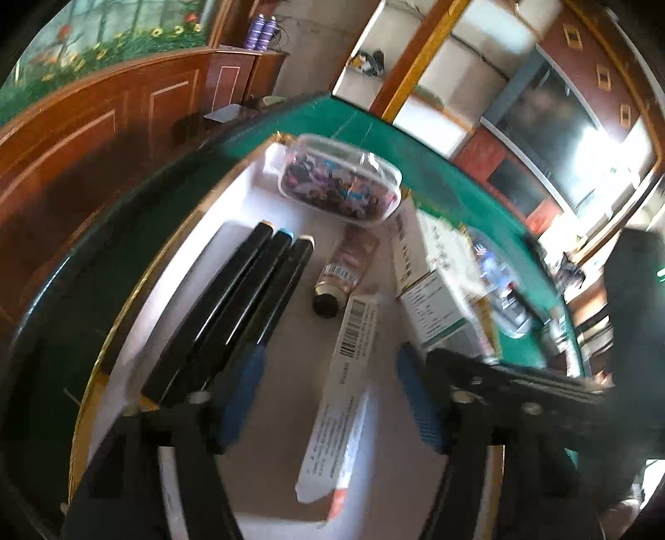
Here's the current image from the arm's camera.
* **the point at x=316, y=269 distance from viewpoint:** 183 mm.
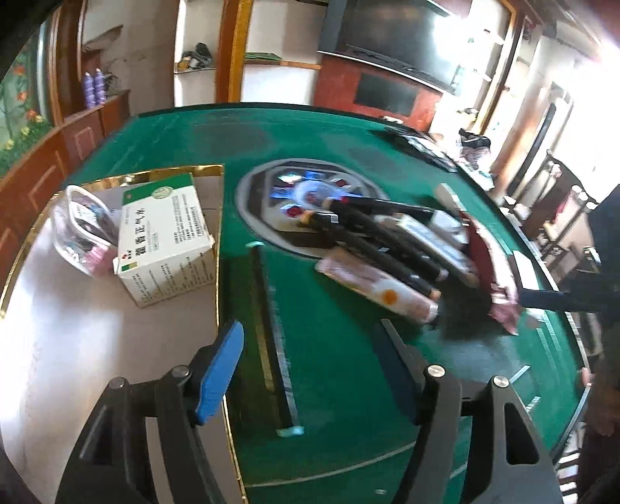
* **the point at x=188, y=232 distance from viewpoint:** 148 mm.
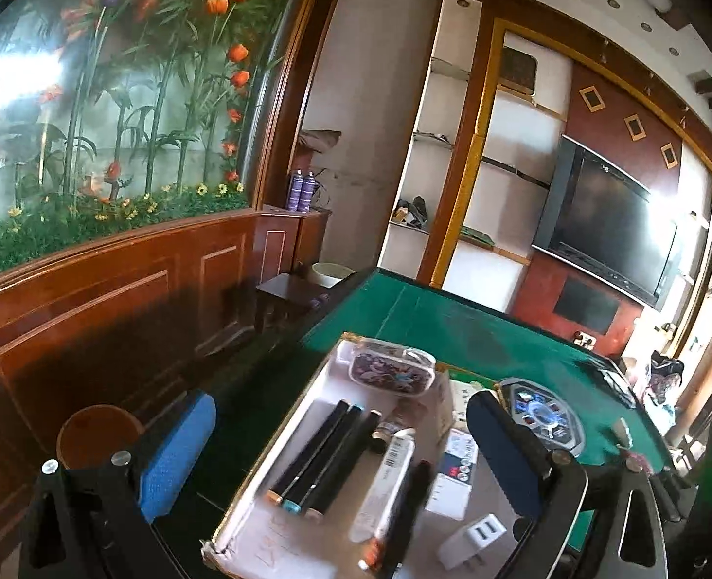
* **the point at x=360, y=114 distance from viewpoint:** 1609 mm.
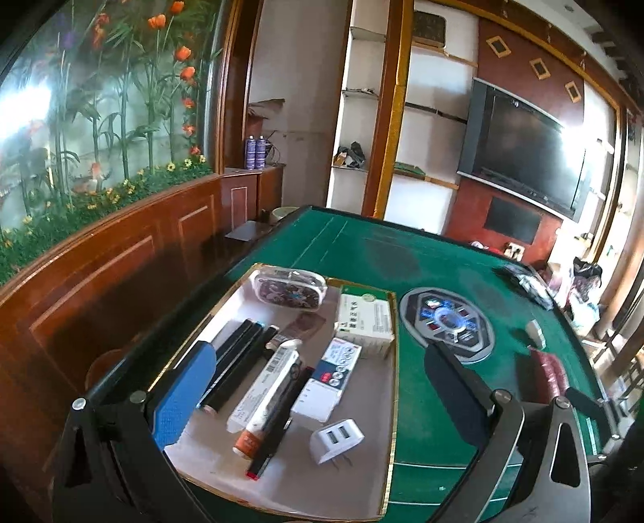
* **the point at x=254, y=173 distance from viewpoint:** 1387 mm.
